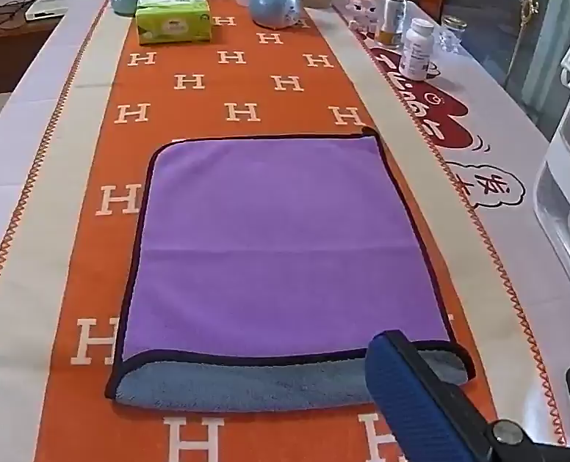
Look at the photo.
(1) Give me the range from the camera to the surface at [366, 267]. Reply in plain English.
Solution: Its depth is about 17.3 inches.
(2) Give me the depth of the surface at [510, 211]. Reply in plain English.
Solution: It's 21.2 inches away.
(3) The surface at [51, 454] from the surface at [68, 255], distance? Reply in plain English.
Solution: Around 7.9 inches, point to point.
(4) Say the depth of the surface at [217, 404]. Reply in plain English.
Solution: Approximately 12.6 inches.
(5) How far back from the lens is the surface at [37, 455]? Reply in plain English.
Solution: Somewhere near 10.7 inches.
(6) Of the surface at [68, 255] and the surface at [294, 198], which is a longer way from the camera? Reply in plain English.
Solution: I'd go with the surface at [294, 198].
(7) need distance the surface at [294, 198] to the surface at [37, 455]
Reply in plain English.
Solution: Around 14.1 inches, point to point.
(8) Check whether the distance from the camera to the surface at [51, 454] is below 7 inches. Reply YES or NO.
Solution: NO.
